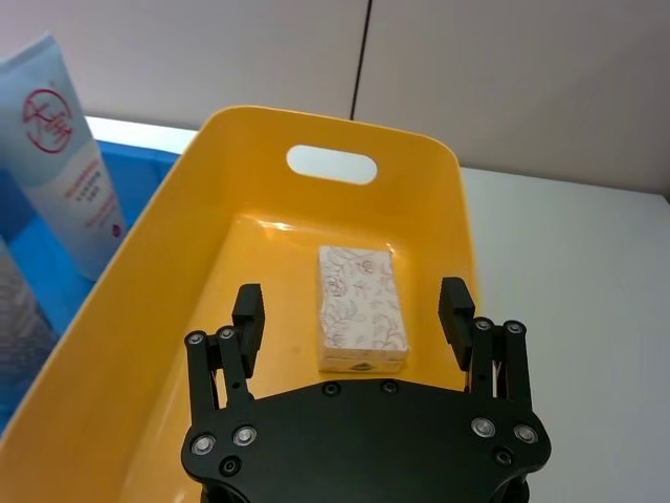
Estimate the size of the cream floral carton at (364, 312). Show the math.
Actual span ≈ 10.5 cm
Edges: (364, 249), (364, 371)
Apparent span = 371 - 249 = 122 px
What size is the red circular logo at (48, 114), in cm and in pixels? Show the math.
Actual span ≈ 3.7 cm
Edges: (48, 89), (48, 152)
Apparent span = 152 - 89 = 63 px
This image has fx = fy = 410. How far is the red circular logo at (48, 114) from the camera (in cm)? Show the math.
Depth = focal length × actual span / apparent span = 410 × 3.7 / 63 = 24.1 cm
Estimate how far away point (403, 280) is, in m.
0.392
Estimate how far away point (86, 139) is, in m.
0.280
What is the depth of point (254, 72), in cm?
47.7
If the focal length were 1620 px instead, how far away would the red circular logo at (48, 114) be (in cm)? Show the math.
Depth = focal length × actual span / apparent span = 1620 × 3.7 / 63 = 95.1 cm
